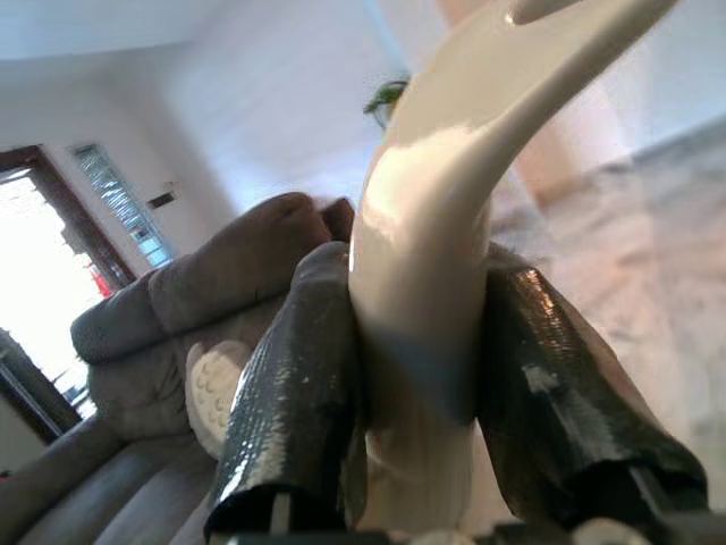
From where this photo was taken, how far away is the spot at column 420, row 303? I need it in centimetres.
6.2 centimeters
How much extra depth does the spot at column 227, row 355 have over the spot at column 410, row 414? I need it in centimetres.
99.5 centimeters
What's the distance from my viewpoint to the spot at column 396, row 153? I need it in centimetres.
6.5 centimeters
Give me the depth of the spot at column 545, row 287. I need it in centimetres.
6.9 centimeters
